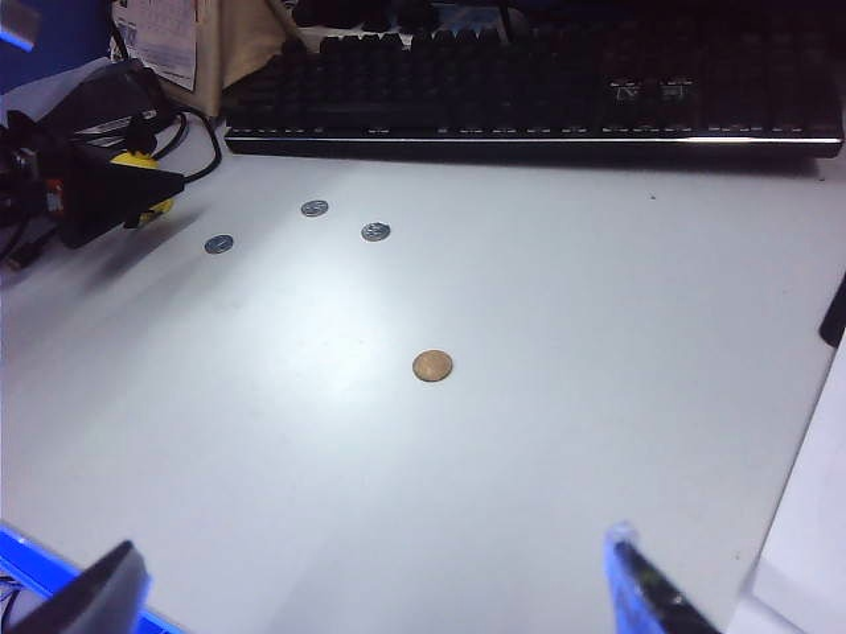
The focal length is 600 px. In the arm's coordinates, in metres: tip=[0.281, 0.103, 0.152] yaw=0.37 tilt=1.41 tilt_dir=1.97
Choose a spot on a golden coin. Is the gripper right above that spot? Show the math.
Golden coin: pixel (432, 366)
Spot straight below the gripper: below the picture
Gap right in the picture ≈ -0.011 m
Gap up in the picture ≈ 0.163 m
Picture right, in the arm's axes = (cos(yaw), sin(yaw)) = (cos(0.37), sin(0.37)) = (0.932, 0.362)
Picture up, in the arm's axes = (-sin(yaw), cos(yaw)) = (-0.362, 0.932)
Move = gap right × picture right + gap up × picture up = -0.011 × (0.932, 0.362) + 0.163 × (-0.362, 0.932) = (-0.069, 0.148) m
Goal = tip + move = (0.281, 0.103) + (-0.069, 0.148) = (0.212, 0.251) m
Length of the move = √((-0.069)² + 0.148²) = 0.163 m
Lined up (within 0.02 m)? 0.163 ≥ 0.02, so no
